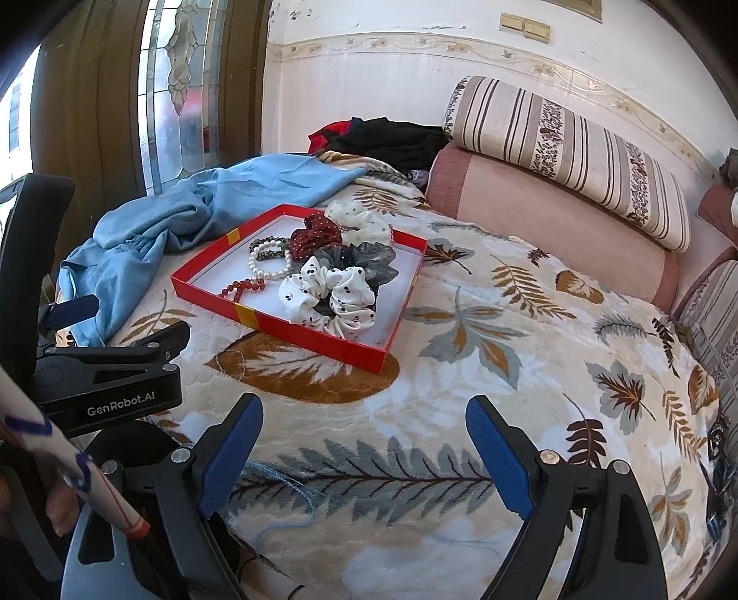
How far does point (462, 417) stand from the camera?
22.9 centimetres

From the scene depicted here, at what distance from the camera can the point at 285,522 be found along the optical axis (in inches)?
5.99

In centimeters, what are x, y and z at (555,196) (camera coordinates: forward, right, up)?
(52.7, 46.4, 29.9)

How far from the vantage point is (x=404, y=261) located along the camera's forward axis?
0.41 m

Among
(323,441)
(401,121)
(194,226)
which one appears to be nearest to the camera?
(323,441)

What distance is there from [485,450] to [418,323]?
0.23 meters

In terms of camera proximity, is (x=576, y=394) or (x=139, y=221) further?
(x=139, y=221)

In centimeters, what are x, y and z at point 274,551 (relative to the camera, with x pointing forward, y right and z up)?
(13.5, -6.0, -15.5)

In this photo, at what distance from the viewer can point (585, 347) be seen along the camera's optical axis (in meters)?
0.32

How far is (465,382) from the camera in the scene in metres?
0.26

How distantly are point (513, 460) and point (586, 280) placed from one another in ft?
2.11

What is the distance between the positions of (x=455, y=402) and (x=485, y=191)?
0.58 m

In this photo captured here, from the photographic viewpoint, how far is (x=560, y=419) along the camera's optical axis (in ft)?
0.76

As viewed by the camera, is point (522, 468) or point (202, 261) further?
point (202, 261)

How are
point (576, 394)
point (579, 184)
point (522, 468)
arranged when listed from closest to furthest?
point (522, 468) < point (576, 394) < point (579, 184)

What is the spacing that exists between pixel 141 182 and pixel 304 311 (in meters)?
0.98

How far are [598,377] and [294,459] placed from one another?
0.38m

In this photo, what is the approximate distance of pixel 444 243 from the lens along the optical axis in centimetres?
49.7

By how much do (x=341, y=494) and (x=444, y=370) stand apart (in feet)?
0.51

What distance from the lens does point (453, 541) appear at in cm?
14.7

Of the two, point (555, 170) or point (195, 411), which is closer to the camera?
point (195, 411)

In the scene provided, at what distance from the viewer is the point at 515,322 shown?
34.6cm

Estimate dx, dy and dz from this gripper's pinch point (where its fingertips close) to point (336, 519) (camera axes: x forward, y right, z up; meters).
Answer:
(0.029, -0.020, -0.100)

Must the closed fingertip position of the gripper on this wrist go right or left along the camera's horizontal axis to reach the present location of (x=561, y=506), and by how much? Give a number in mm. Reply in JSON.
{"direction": "right", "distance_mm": 50}

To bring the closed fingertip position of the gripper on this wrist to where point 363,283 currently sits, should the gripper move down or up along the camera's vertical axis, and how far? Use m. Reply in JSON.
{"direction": "up", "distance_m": 0.068}

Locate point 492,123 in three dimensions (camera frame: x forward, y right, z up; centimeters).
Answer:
(50.3, 30.6, 46.6)

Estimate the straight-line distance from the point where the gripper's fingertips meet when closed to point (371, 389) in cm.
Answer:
11.4
